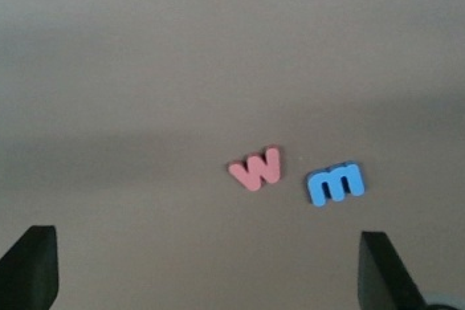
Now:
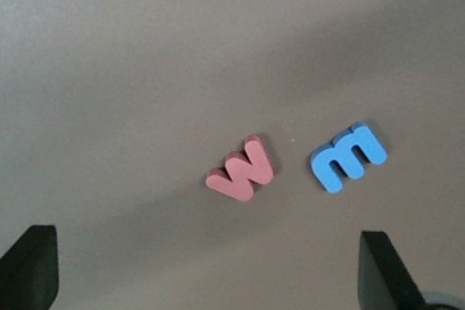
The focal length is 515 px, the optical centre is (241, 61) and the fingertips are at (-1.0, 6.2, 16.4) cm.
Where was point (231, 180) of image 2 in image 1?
[247, 172]
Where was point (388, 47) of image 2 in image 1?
[389, 115]
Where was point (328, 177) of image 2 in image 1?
[317, 193]
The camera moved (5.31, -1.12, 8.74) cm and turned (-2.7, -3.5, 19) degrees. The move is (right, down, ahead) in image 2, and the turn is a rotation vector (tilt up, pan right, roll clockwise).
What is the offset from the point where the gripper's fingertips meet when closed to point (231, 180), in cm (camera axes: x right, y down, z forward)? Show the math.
Same point in image 1: (247, 172)
Lens distortion: small
Corrected for the turn = (247, 172) rotated by (2.7, 3.5, -19) degrees = (310, 135)
Shift in x = 310 - 231 = 79 px
Pixels from centre = 310 - 241 = 69 px
Depth = (focal length × move right - pixels from centre × move ahead) / shift = (515 × 5.31 - 69 × 8.74) / 79 = (2734.65 - 603.06) / 79 = 2131.59 / 79 = 27.0 cm
Right of the camera = (x - centre x) × depth / focal length = (231 - 241) × 27.0 / 515 = -0.5 cm
Down from the camera = (y - centre y) × depth / focal length = (180 - 61) × 27.0 / 515 = 6.2 cm
From the fingertips = (right, down, depth) - fingertips = (-0.5, 6.2, 27.0) - (-1.0, 6.2, 16.4) = (0.5, 0.0, 10.6) cm
Would closing now pinch that exact spot? no
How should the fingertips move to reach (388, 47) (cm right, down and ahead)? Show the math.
Same point in image 1: (389, 115)
Lens distortion: small
Corrected for the turn = (389, 115) rotated by (2.7, 3.5, -19) degrees = (429, 35)
Shift in x = 429 - 388 = 41 px
Pixels from centre = 429 - 241 = 188 px
Depth = (focal length × move right - pixels from centre × move ahead) / shift = (515 × 5.31 - 188 × 8.74) / 41 = (2734.65 - 1643.12) / 41 = 1091.53 / 41 = 26.6 cm
Right of the camera = (x - centre x) × depth / focal length = (388 - 241) × 26.6 / 515 = 7.6 cm
Down from the camera = (y - centre y) × depth / focal length = (47 - 61) × 26.6 / 515 = -0.7 cm
From the fingertips = (right, down, depth) - fingertips = (7.6, -0.7, 26.6) - (-1.0, 6.2, 16.4) = (8.6, -6.9, 10.2) cm
Would closing now pinch that exact spot? no
